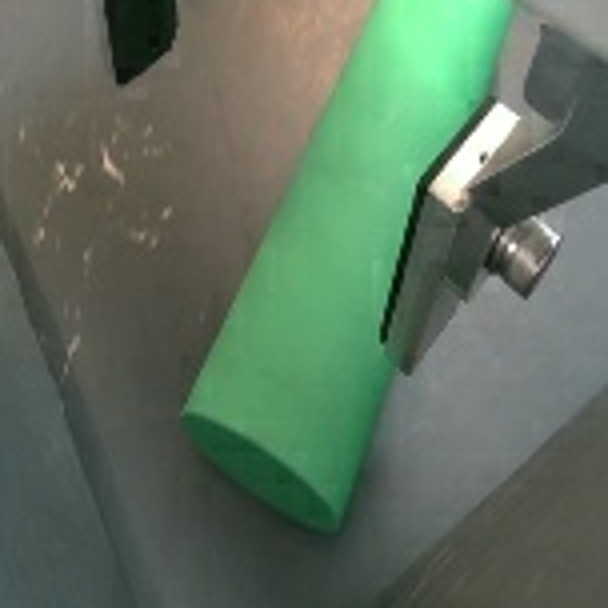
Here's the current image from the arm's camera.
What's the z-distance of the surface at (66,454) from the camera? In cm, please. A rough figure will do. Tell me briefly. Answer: Estimated at 15cm.
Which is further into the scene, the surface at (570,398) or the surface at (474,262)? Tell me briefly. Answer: Looks like the surface at (570,398).
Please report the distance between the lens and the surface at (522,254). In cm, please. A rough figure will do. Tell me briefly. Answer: About 11cm from the camera.
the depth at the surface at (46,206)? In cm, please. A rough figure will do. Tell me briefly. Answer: Close to 20cm.
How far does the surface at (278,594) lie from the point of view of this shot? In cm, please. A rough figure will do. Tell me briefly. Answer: Approximately 15cm.
